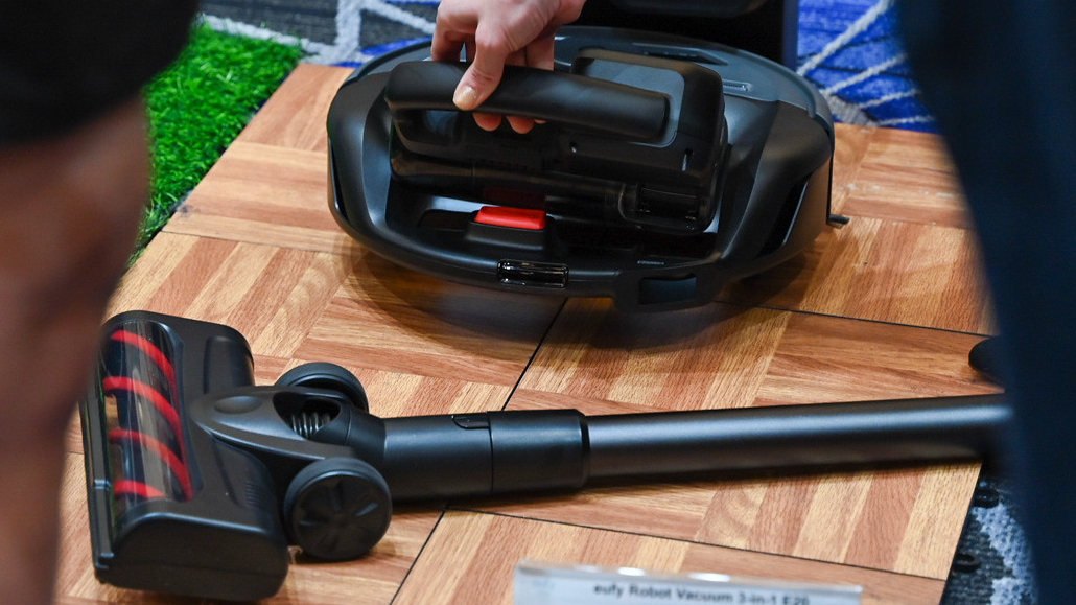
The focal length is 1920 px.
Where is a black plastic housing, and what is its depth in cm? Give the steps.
Location: (589, 169)
Endpoints: (331, 169), (826, 169)
Span in the image = 826 - 331 = 495 px
True span ≈ 34.8 cm
Depth = focal length · true span / span in the image = 1920 · 34.8 / 495 = 135.0 cm
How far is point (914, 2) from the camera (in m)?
0.790
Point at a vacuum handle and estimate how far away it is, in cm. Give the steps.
Location: (534, 98)
Endpoints: (388, 83), (668, 113)
Span in the image = √((668 - 388)² + (113 - 83)²) = 282 px
True span ≈ 19.1 cm
Depth = focal length · true span / span in the image = 1920 · 19.1 / 282 = 130.0 cm
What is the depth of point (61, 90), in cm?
88.4
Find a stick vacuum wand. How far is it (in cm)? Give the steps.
Location: (669, 443)
Endpoints: (361, 455), (1007, 417)
Span in the image = √((1007 - 361)² + (455 - 417)²) = 647 px
True span ≈ 40.7 cm
Depth = focal length · true span / span in the image = 1920 · 40.7 / 647 = 120.8 cm
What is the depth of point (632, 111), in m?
1.287
